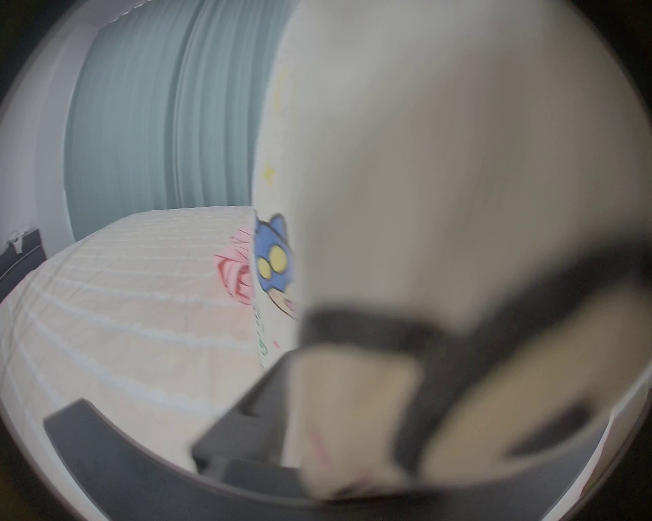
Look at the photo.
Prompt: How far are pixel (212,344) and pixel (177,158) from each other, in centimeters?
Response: Around 153.9 centimeters.

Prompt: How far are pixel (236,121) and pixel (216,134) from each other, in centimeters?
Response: Around 17.8 centimeters.

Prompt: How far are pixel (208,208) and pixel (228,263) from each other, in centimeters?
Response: Around 94.8 centimeters.

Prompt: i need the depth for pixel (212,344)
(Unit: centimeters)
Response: It's about 16.9 centimeters away.

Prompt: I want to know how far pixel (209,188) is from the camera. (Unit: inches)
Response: Close to 45.0 inches.

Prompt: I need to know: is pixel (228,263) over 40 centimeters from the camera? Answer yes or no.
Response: No.

